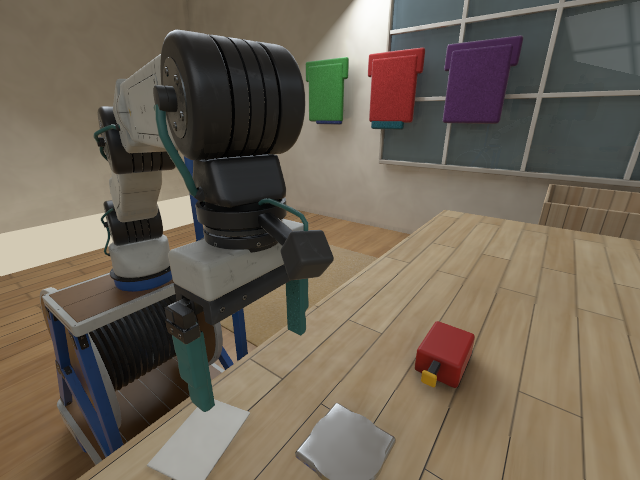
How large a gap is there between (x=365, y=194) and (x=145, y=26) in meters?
3.97

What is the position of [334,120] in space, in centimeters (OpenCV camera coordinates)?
(17.2, -142.0, 373.4)

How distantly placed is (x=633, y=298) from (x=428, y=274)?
593mm

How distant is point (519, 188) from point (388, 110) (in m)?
1.50

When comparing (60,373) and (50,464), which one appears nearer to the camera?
(60,373)

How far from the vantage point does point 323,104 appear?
3755 mm

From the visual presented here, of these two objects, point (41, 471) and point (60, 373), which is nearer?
point (60, 373)

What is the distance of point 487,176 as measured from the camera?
3.09 m

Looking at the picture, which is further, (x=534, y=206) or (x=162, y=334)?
(x=534, y=206)

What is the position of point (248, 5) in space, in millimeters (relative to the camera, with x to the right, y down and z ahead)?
(-953, -3125, 4188)

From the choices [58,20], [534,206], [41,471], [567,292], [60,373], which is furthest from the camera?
[58,20]

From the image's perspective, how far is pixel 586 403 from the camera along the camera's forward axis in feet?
1.97

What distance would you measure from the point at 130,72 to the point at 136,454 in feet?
17.59

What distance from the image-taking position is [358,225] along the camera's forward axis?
406.0cm

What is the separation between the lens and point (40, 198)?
13.018 ft

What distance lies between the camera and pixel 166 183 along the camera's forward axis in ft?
17.14

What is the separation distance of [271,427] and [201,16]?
5.86 metres

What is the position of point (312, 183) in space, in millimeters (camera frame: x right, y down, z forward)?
(-105, -794, 4419)

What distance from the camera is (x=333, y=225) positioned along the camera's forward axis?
13.310ft

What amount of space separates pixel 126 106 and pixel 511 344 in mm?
900

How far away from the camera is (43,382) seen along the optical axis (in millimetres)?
1649

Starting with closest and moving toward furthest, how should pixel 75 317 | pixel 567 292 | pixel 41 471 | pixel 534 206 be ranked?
1. pixel 75 317
2. pixel 567 292
3. pixel 41 471
4. pixel 534 206

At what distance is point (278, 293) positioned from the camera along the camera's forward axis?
2465 mm
